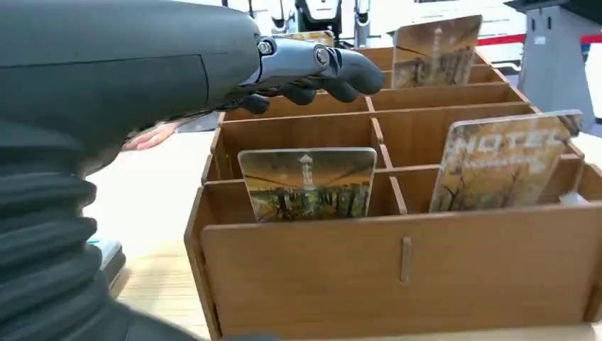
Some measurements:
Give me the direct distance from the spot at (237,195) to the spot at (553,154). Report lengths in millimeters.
155
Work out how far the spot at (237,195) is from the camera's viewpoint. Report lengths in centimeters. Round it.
17
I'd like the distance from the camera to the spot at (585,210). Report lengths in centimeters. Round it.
14
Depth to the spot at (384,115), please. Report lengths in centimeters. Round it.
20
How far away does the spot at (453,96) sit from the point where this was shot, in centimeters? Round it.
22
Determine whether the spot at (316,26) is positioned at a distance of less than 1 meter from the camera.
no
